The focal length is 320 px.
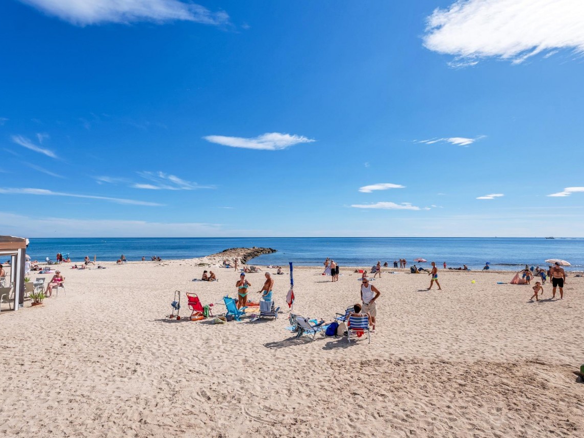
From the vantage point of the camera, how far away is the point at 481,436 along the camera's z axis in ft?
15.1

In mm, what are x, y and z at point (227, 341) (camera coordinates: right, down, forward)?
(-1729, 3301, 8542)

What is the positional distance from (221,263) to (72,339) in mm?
27721

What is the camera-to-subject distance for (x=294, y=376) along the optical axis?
6457mm

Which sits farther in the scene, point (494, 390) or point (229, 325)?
point (229, 325)

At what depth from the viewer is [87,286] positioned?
18.2 metres

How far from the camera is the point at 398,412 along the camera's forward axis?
520 centimetres

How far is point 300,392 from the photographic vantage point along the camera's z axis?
580cm

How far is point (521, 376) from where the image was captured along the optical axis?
655 cm

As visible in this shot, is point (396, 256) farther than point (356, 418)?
Yes

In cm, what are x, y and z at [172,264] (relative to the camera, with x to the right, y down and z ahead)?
(-1297, 496, 3426)

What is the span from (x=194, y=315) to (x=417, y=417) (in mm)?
8065

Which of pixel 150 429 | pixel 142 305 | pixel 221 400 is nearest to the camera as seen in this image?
pixel 150 429

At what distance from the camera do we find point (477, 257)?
66.3 metres

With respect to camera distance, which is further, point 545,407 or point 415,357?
point 415,357

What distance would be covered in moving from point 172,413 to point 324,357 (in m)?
3.63

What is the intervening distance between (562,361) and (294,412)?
6388 mm

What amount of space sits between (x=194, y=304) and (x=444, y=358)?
25.2 feet

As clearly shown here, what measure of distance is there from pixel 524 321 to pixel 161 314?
41.5ft

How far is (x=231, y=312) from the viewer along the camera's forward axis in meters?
10.8

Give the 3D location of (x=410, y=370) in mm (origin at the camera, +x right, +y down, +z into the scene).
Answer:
(2445, 3156, 6757)

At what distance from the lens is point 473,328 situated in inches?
409

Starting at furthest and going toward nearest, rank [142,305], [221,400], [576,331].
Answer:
[142,305] > [576,331] > [221,400]
